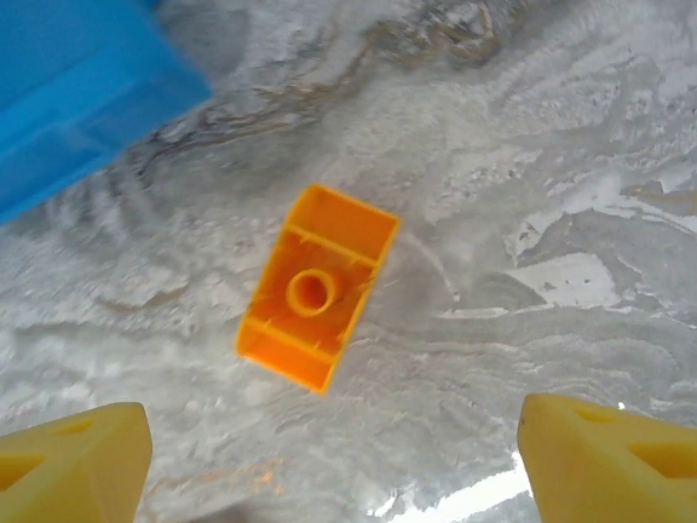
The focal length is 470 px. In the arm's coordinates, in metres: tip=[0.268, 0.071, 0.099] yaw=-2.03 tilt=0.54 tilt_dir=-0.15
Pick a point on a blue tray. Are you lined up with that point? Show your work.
Blue tray: at (51, 13)
Where the gripper would land: (373, 352)
Error right in the image ≈ -0.132 m
Error up in the image ≈ 0.142 m
Image right, in the arm's axes = (cos(yaw), sin(yaw)) = (cos(-2.03), sin(-2.03)) = (-0.443, -0.896)
Image up, in the arm's axes = (-sin(yaw), cos(yaw)) = (0.896, -0.443)
Move = error right × image right + error up × image up = -0.132 × (-0.443, -0.896) + 0.142 × (0.896, -0.443) = (0.186, 0.055) m
Goal = tip + move = (0.268, 0.071) + (0.186, 0.055) = (0.454, 0.126) m
Length of the move = √(0.186² + 0.055²) = 0.194 m
Lined up (within 0.02 m)? 0.194 ≥ 0.02, so no
